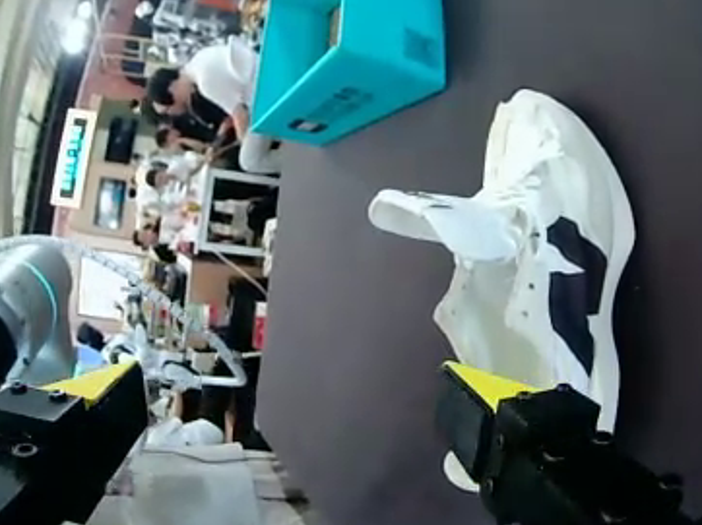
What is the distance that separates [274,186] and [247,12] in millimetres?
2999

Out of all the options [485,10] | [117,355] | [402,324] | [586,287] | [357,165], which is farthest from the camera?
[117,355]

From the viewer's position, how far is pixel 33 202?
530.8 cm

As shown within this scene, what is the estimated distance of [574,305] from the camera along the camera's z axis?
22.0 cm

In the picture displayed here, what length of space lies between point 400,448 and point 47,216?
23.712 ft

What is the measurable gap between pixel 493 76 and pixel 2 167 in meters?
7.33

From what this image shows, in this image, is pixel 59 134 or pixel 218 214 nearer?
pixel 218 214

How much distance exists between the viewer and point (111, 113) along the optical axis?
5587 millimetres

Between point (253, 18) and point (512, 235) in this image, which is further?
point (253, 18)

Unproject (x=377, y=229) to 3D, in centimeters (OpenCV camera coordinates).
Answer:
(3.6, -4.4, 55.5)

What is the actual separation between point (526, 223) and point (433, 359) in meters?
0.24

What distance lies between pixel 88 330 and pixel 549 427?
10.914 ft

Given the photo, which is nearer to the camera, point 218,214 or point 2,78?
point 218,214

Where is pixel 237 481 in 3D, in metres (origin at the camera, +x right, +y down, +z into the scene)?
(-0.267, 0.571, 0.912)

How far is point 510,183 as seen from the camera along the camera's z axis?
251 mm

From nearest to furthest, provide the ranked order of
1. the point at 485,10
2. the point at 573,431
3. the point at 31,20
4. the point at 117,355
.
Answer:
1. the point at 573,431
2. the point at 485,10
3. the point at 117,355
4. the point at 31,20

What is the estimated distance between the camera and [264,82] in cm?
69.1

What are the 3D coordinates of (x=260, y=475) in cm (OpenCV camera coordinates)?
(-21.8, 57.4, 96.3)

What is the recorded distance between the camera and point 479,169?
38.8 centimetres

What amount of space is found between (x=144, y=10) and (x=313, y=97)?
468.5cm

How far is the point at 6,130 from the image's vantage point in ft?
14.78

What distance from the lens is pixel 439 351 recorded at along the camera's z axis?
42.1cm

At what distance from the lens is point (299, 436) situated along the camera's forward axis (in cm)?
70.5
